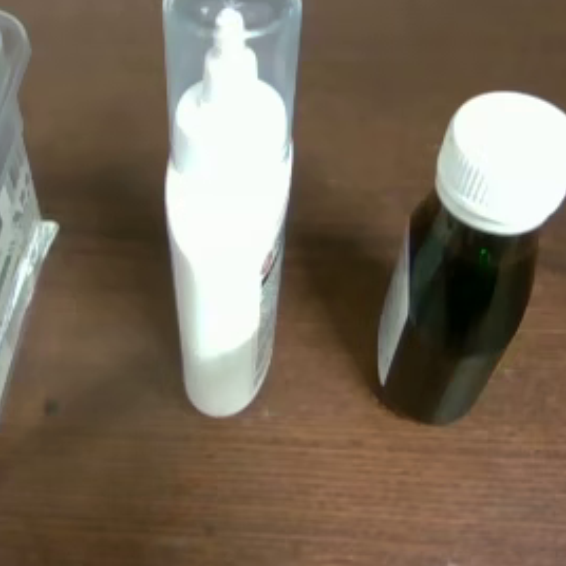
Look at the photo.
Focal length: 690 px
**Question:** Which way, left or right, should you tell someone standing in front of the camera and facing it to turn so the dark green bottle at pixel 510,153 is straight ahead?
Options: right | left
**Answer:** left

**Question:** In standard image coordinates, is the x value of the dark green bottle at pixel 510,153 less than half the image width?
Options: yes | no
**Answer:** no

